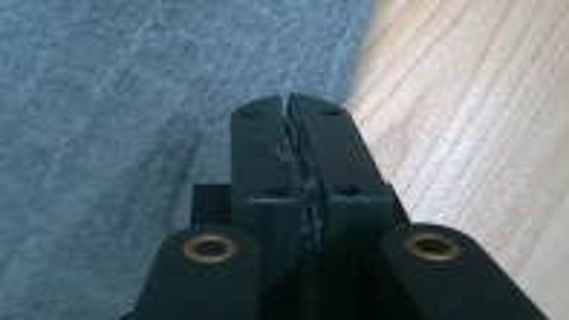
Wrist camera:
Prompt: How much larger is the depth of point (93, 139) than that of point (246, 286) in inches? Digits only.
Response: 2.2

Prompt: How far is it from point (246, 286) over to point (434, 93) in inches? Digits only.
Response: 3.5

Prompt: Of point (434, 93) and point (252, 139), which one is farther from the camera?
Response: point (434, 93)

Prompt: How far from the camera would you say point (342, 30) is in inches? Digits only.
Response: 5.5

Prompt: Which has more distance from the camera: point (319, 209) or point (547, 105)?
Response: point (547, 105)

